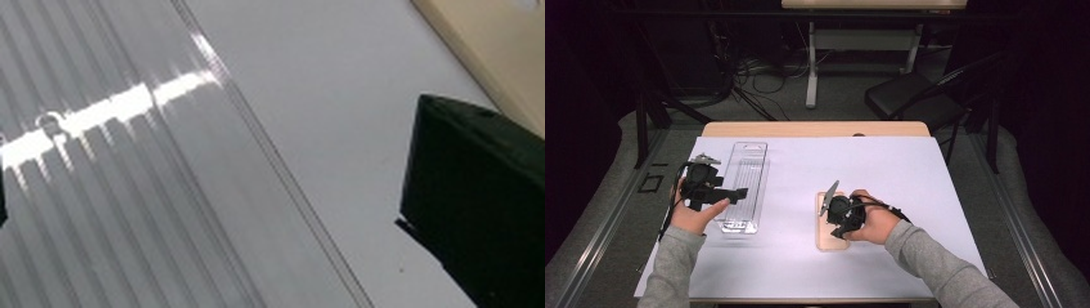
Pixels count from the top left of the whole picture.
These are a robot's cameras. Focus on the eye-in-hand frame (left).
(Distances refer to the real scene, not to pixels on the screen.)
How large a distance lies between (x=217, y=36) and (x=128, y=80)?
1.96 inches

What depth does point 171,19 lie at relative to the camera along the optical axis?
26.0cm

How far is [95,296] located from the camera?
0.207 m

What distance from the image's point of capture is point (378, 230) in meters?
0.253

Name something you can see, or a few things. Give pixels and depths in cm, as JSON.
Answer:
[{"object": "tray", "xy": [118, 245], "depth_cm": 21.6}]

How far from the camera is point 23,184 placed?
21.2 cm

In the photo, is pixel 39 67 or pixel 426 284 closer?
pixel 39 67

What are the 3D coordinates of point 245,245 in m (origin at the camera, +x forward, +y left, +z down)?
(0.233, 0.012, 0.038)

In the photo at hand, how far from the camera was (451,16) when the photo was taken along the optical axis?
308mm

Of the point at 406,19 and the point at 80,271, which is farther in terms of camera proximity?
the point at 406,19

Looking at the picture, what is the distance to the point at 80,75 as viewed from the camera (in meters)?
0.236

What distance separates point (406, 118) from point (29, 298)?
18.8 centimetres

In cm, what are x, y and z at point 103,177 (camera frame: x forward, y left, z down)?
(22.3, 7.1, 1.0)

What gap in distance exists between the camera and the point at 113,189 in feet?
0.732

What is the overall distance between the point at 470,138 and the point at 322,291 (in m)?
0.158

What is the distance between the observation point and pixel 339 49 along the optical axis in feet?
0.923

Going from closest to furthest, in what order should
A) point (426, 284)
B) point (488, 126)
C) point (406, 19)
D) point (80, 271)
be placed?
1. point (488, 126)
2. point (80, 271)
3. point (426, 284)
4. point (406, 19)

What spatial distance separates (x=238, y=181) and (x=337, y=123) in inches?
2.25
